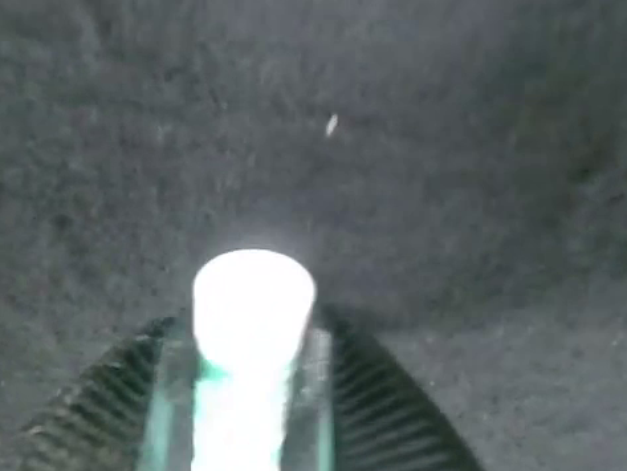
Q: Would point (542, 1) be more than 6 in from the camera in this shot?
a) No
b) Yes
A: a
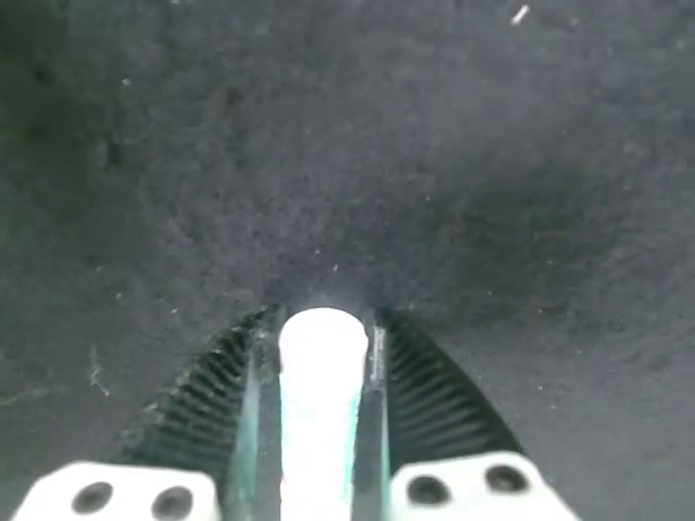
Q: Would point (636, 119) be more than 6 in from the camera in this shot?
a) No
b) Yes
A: a
